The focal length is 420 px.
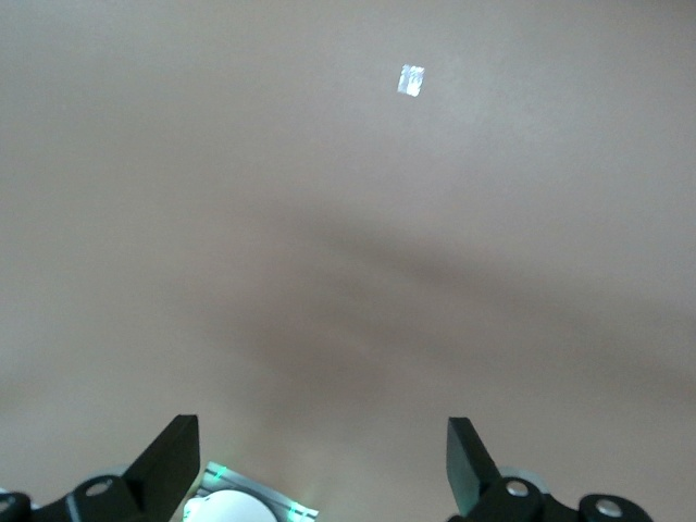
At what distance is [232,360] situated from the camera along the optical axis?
2.093ft

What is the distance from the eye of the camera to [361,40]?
0.490 m

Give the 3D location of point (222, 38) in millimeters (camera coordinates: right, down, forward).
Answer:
(-161, -283, 521)

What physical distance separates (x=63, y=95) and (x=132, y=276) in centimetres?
26.9

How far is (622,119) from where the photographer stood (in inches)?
18.06

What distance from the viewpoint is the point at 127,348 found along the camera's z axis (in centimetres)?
67.1

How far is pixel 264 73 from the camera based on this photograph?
0.522 meters

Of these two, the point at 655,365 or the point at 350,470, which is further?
the point at 350,470

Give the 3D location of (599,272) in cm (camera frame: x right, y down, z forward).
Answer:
(29.9, 0.8, 50.3)

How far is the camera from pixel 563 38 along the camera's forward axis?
17.74 inches

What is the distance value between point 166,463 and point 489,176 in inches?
18.37

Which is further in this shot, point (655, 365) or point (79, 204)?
point (79, 204)

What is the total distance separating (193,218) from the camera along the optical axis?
1.939ft

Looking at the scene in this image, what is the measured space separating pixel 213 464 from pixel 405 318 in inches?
16.54

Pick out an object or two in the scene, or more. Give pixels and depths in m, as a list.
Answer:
- metal plate (259,488): 0.692 m

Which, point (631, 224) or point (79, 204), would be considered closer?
point (631, 224)

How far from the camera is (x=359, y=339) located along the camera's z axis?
58.8 cm

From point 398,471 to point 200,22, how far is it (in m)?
0.674
